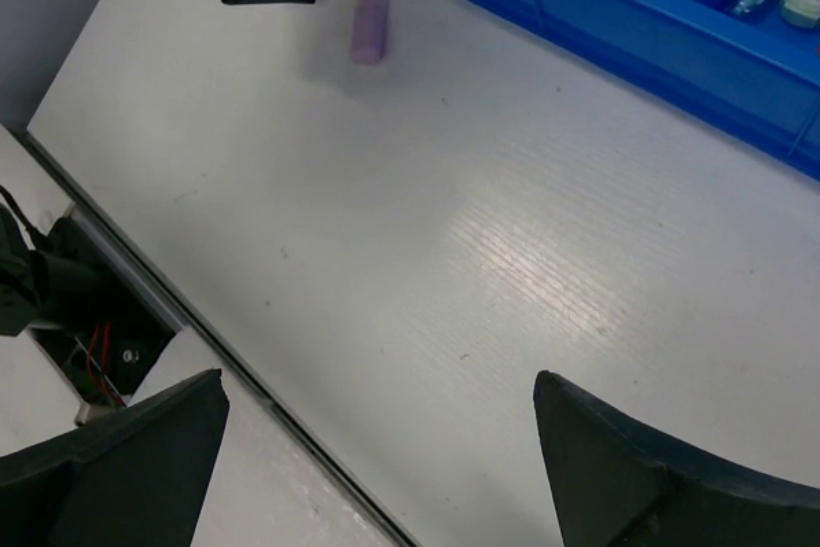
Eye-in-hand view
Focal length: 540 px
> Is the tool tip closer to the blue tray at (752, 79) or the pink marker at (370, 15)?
the blue tray
